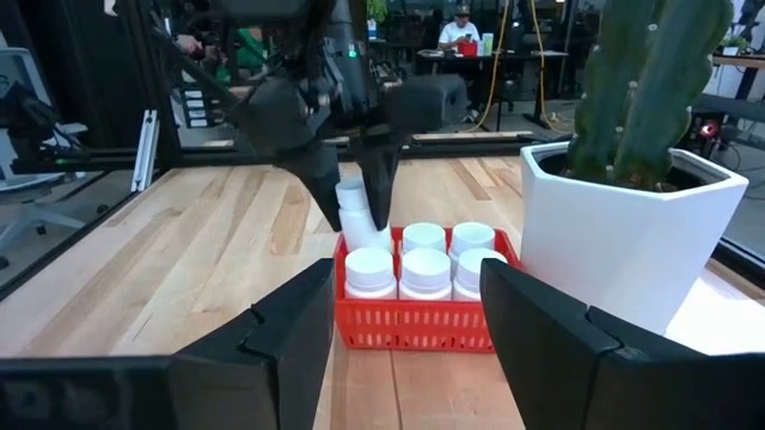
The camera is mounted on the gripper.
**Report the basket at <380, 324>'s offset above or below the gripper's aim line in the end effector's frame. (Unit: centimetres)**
For the arm to point straight at the basket at <380, 324>, its up/down shift in the gripper's frame is 12.1 cm down.

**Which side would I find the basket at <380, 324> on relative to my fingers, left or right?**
Pretty sure it's left.

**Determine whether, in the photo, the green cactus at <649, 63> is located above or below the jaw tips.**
In the photo, the green cactus at <649, 63> is above the jaw tips.

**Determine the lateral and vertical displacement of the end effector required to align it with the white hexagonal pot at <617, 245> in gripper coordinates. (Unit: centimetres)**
The sideways and vertical offset from the gripper's axis to the white hexagonal pot at <617, 245> is 14.1 cm right and 5.1 cm down.

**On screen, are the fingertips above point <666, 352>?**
Yes.

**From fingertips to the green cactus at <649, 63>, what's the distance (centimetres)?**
Around 21.5 cm, I'd say.

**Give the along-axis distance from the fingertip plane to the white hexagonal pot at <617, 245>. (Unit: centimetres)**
The white hexagonal pot at <617, 245>: 13.2 cm.

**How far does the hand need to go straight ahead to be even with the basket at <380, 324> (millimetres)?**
The basket at <380, 324>: 145 mm.

